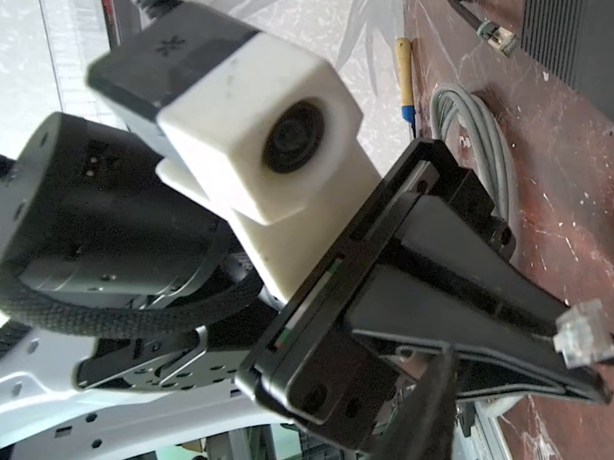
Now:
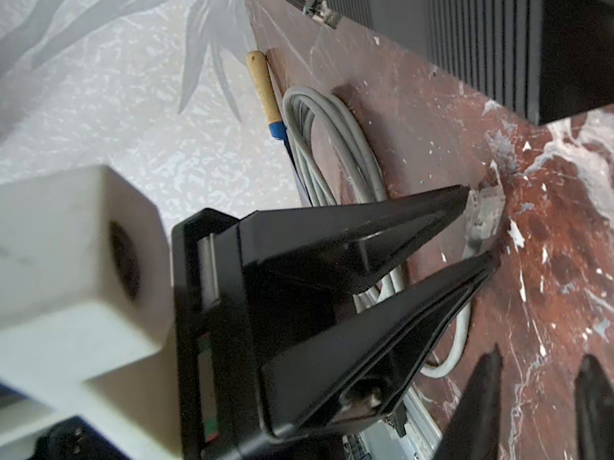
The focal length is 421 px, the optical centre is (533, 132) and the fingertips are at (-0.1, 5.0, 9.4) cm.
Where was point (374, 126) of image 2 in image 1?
[518, 151]
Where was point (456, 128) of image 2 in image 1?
out of view
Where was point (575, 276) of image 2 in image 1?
out of view
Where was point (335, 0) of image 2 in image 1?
[531, 44]
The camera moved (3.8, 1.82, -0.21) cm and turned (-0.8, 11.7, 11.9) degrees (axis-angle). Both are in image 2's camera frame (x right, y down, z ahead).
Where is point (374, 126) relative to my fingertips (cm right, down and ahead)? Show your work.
In image 1: (518, 151)
Lens distortion: small
Without the rotation = (518, 151) rotated by (0.8, -11.7, -11.9) degrees = (435, 157)
Shift in x = 435 - 374 = 61 px
Pixels from centre = 435 - 533 = -98 px
Depth = (focal length × move right - pixels from centre × move ahead) / shift = (421 × 3.8 - (-98) × (-0.21)) / 61 = (1599.8 - 20.58) / 61 = 1579.22 / 61 = 25.9 cm
Right of the camera = (x - centre x) × depth / focal length = (374 - 533) × 25.9 / 421 = -9.8 cm
Down from the camera = (y - centre y) × depth / focal length = (126 - 132) × 25.9 / 421 = -0.4 cm
Offset = (right, down, depth) - fingertips = (-9.8, -0.4, 25.9) - (-0.1, 5.0, 9.4) = (-9.7, -5.4, 16.5) cm
Would the fingertips close on that exact spot? no
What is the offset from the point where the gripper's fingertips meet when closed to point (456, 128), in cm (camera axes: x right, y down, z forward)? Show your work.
In image 1: out of view, so can't triangulate
Estimated depth ≈ 17.7 cm
Right of the camera = (x - centre x) × depth / focal length = (456 - 533) × 17.7 / 421 = -3.2 cm
Down from the camera = (y - centre y) × depth / focal length = (128 - 132) × 17.7 / 421 = -0.2 cm
Offset = (right, down, depth) - fingertips = (-3.2, -0.2, 17.7) - (-0.1, 5.0, 9.4) = (-3.1, -5.2, 8.3) cm
Would the fingertips close on that exact spot? no
